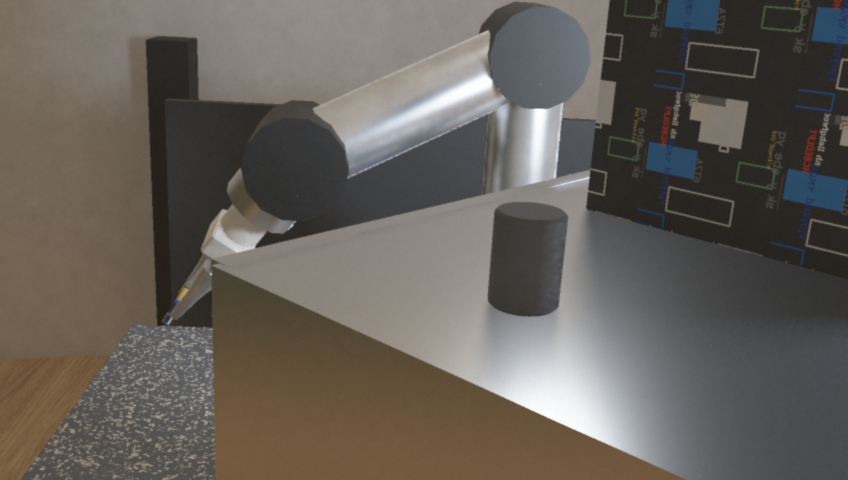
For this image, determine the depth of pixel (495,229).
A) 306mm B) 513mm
A
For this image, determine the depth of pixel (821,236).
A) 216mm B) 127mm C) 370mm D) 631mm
C
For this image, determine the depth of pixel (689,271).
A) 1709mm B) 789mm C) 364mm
C
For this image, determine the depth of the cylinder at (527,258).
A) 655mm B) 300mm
B
